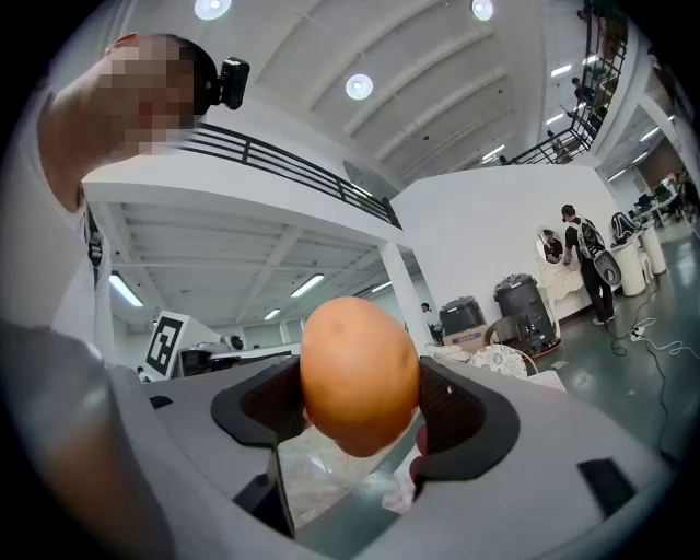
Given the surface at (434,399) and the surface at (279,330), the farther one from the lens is the surface at (279,330).
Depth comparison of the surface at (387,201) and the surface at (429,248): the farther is the surface at (387,201).
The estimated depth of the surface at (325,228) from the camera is 179 cm.
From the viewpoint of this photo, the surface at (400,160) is 491 cm away.
